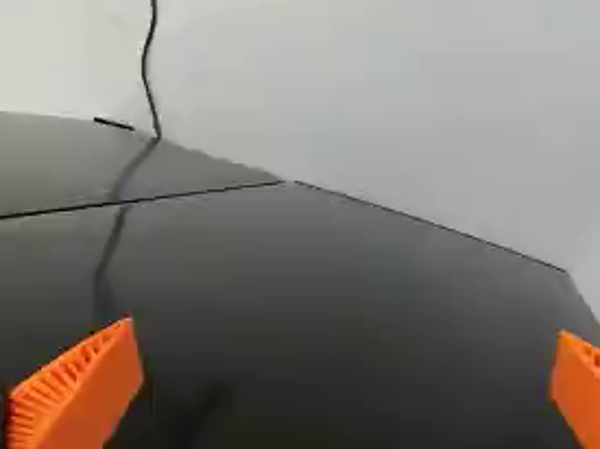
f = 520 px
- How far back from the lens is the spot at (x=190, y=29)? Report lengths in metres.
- It's about 0.944 metres away.
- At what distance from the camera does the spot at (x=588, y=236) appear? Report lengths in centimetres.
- The depth is 74.5 centimetres.
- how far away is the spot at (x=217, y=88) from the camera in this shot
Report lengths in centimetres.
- About 93.9 centimetres.
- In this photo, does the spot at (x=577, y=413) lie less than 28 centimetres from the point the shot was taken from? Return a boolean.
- True
